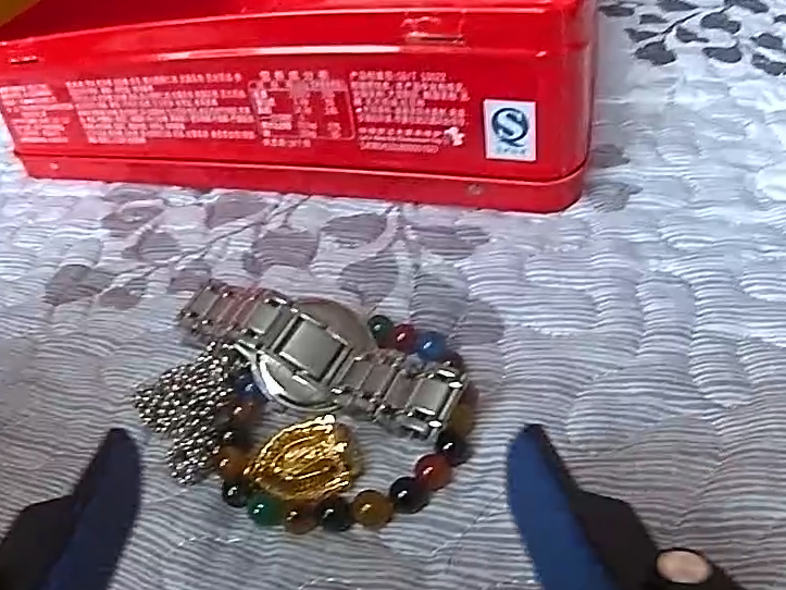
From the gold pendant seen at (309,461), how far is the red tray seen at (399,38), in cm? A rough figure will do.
My estimate is 12 centimetres.
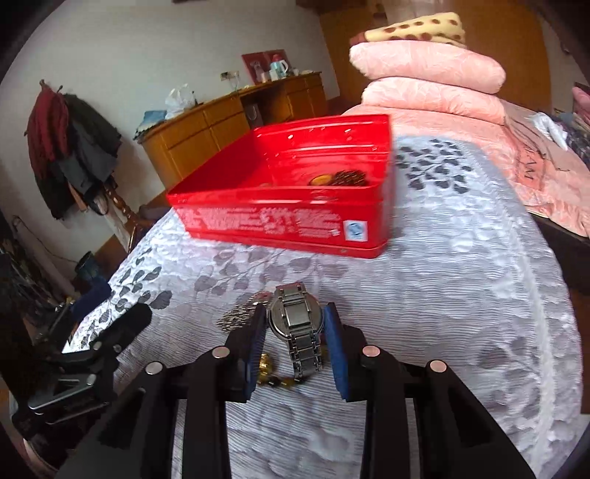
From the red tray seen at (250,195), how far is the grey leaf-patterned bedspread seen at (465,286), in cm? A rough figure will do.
My estimate is 19 centimetres.
